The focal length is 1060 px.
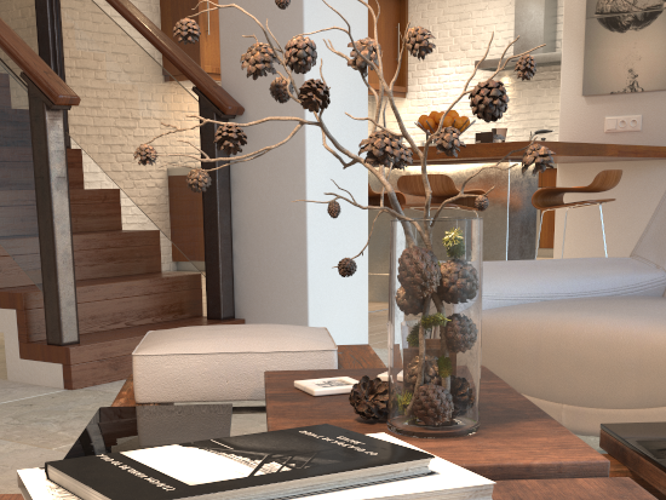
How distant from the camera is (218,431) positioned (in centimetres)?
172

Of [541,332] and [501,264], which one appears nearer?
[541,332]

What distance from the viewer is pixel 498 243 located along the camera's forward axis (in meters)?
6.26

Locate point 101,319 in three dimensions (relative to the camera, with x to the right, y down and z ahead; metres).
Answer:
(-0.95, 0.28, 4.30)

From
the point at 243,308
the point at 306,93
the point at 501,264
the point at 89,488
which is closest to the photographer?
the point at 89,488

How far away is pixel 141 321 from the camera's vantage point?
4479 mm

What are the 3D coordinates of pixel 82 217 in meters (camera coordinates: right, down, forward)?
(-1.14, -0.15, 4.87)

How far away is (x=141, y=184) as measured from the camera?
4894mm

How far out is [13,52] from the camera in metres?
3.90

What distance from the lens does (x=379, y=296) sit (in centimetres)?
675

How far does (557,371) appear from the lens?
2.28m

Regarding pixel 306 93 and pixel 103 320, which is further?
pixel 103 320

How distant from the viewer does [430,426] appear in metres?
1.34

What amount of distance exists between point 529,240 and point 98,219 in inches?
107

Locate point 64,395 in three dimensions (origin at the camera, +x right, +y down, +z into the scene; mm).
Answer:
(-970, 516, 3753)

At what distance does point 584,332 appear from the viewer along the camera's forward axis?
7.33 ft

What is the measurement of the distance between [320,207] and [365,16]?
0.84 m

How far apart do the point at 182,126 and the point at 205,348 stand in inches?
110

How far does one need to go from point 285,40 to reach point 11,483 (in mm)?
2421

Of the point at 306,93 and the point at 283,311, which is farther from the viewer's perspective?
the point at 283,311

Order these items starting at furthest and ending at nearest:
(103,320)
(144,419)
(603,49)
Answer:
(603,49)
(103,320)
(144,419)

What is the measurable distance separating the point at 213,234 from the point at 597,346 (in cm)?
264

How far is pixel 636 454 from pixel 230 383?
33.3 inches
